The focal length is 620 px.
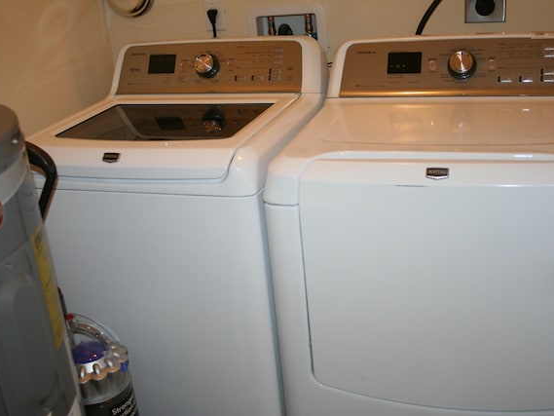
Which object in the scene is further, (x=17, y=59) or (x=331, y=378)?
(x=17, y=59)

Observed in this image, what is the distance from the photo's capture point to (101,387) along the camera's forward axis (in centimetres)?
138

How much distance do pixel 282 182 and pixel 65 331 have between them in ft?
1.53

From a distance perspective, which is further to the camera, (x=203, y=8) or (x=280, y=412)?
(x=203, y=8)

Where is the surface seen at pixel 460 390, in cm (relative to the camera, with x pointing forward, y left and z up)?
(127, -38, -37)

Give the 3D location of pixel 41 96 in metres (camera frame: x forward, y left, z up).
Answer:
(1.84, 0.70, 0.33)

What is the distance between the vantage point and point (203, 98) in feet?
5.58

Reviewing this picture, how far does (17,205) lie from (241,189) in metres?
0.47

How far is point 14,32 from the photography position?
173cm

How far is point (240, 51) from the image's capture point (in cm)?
171

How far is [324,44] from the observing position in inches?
77.1

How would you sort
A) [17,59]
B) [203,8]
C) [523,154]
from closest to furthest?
[523,154]
[17,59]
[203,8]

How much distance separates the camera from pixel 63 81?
1939mm

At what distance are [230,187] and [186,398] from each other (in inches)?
24.1

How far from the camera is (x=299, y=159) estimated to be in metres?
1.18

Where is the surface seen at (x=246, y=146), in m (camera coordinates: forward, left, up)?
(1.26, 0.06, 0.12)

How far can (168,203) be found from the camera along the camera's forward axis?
50.6 inches

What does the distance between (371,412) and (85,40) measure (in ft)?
4.82

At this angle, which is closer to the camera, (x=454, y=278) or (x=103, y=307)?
(x=454, y=278)

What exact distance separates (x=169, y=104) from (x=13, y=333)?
949mm

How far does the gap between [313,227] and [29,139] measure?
0.72 m

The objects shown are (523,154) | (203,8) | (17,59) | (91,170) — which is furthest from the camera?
(203,8)

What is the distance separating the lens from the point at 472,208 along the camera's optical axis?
3.58 ft
